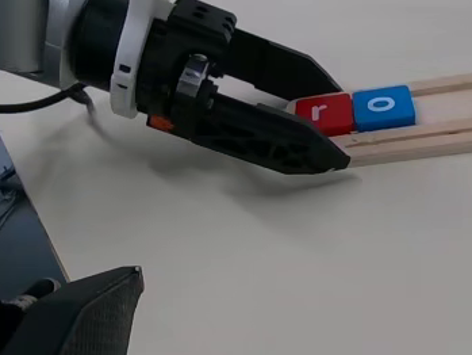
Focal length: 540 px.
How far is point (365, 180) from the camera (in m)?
0.271
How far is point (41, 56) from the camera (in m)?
0.263
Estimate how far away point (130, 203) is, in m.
0.299
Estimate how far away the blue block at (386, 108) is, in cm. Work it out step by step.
Real span ≈ 3.1 cm
Endpoints: (355, 113), (412, 104)
Span in pixels = √((412 − 355)² + (113 − 104)²) = 58 px
Depth = focal length × real span ÷ span in pixels = 540 × 3.1 ÷ 58 = 28.9 cm
